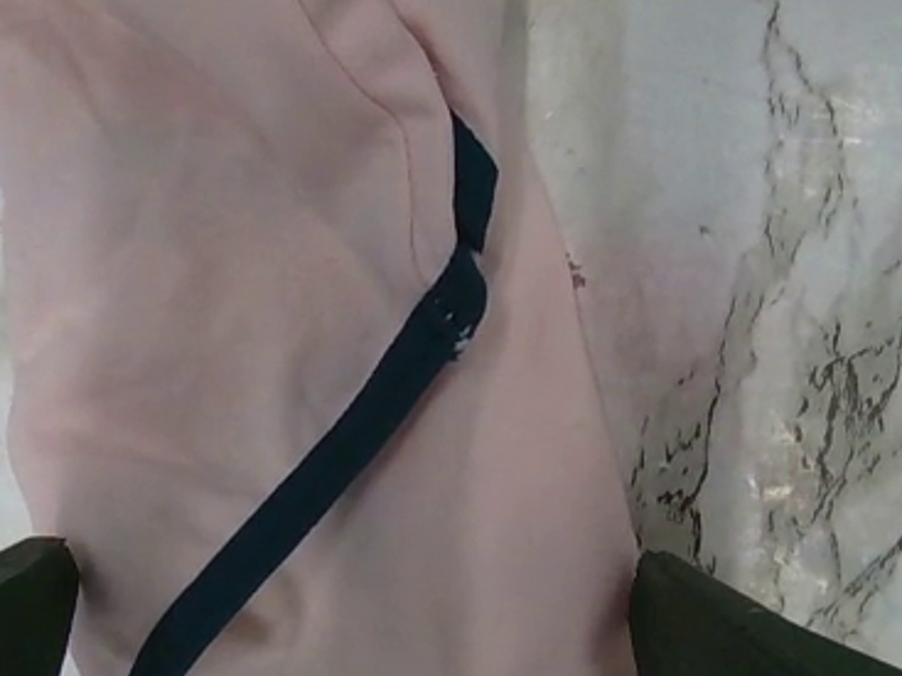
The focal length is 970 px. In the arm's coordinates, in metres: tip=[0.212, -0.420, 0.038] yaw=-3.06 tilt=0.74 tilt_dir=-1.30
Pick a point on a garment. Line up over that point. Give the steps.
Garment: at (308, 431)
Where the gripper would land: (346, 571)
Offset right in the picture ~ -0.005 m
Offset up in the picture ~ 0.022 m
Picture right, in the arm's axes = (cos(yaw), sin(yaw)) = (cos(-3.06), sin(-3.06)) = (-0.997, -0.082)
Picture up, in the arm's axes = (-sin(yaw), cos(yaw)) = (0.082, -0.997)
Move = offset right * picture right + offset up * picture up = -0.005 * (-0.997, -0.082) + 0.022 * (0.082, -0.997) = (0.007, -0.022) m
New position = tip + move = (0.212, -0.420) + (0.007, -0.022) = (0.219, -0.442) m
Distance to move = sqrt(0.007**2 + (-0.022)**2) = 0.023 m
Lined up before moving (within 0.02 m)? 0.023 >= 0.02, so no
